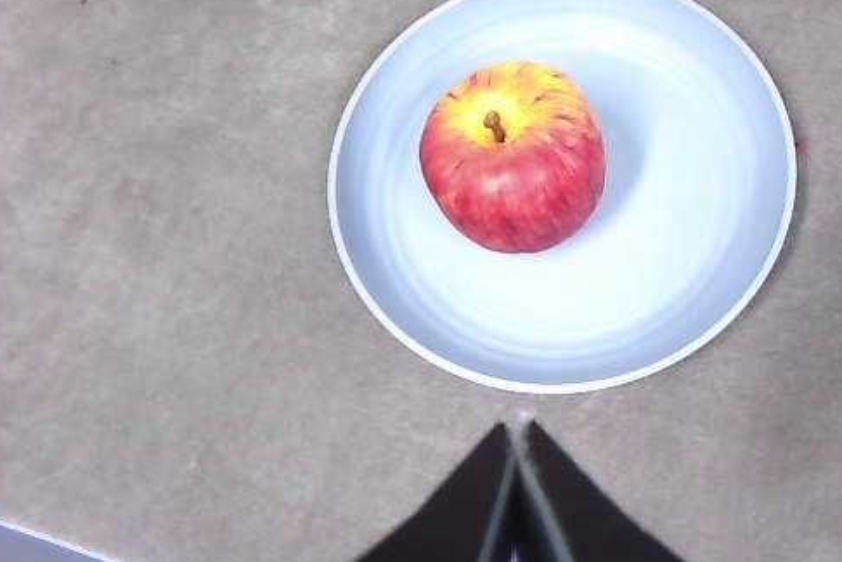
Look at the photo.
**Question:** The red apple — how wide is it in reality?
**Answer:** ~3 inches.

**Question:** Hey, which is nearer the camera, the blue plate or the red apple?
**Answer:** The red apple.

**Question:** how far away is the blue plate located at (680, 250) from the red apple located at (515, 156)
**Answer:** ~4 inches.

